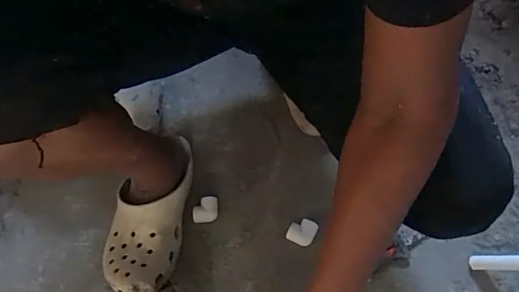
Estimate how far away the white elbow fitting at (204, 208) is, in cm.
70.9
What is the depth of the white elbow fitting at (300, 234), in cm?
68.7
